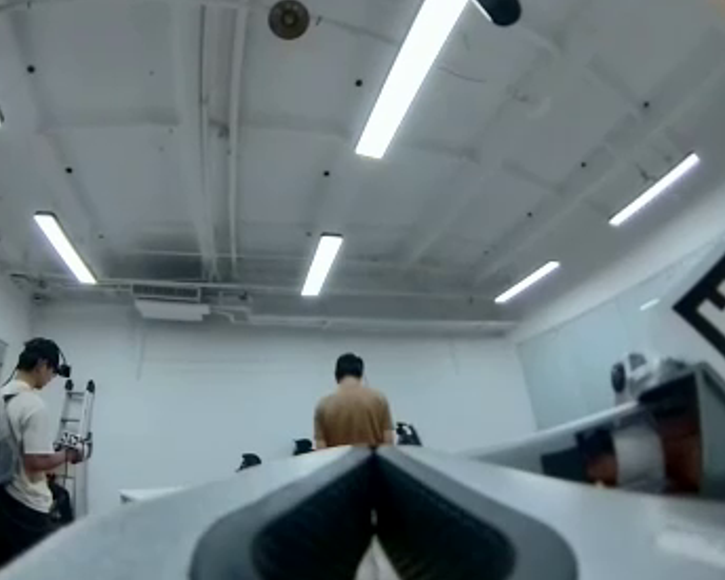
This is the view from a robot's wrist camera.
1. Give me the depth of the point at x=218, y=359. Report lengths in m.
Approx. 3.671 metres.
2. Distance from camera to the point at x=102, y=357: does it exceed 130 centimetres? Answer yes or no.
Yes.
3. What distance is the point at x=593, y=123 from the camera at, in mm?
Approx. 2564 millimetres.
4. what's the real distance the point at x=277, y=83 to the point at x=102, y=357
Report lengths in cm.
Approx. 363.3 centimetres.
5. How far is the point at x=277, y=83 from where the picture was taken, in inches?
Approx. 79.0 inches.
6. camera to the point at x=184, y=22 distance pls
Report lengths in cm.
Approx. 137.6 centimetres.
